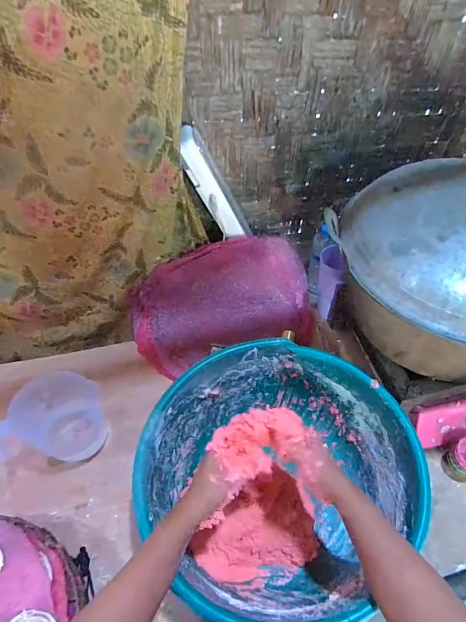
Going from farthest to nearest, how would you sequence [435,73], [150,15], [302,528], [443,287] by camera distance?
[435,73] > [150,15] > [302,528] > [443,287]

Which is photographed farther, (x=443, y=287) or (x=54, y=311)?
(x=54, y=311)

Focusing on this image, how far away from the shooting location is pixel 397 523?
0.475 m

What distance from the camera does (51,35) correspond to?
0.552 metres

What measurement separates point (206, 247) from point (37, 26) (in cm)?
43.2

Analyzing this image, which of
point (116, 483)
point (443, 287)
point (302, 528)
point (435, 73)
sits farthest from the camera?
point (435, 73)

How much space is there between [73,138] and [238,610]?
0.741 metres

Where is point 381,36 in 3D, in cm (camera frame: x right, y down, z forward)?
(29.2, -51.5, 72.8)

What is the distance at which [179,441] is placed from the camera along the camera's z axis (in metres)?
0.625

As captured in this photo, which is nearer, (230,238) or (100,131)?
(100,131)

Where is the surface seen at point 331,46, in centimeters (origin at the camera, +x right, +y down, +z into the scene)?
(19.4, -48.5, 72.1)

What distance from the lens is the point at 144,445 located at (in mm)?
526

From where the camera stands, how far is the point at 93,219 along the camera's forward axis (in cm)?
74.8

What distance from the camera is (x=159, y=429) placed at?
21.98 inches

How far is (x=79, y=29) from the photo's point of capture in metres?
0.558

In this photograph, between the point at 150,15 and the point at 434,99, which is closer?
the point at 150,15

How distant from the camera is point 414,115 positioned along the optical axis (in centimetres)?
85.5

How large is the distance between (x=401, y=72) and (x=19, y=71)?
2.289 ft

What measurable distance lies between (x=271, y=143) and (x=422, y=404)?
0.649m

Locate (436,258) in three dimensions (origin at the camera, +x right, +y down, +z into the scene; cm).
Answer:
(29.4, -7.1, 48.6)

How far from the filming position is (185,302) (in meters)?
0.892

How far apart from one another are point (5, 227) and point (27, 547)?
54.9 cm

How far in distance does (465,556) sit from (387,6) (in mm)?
999
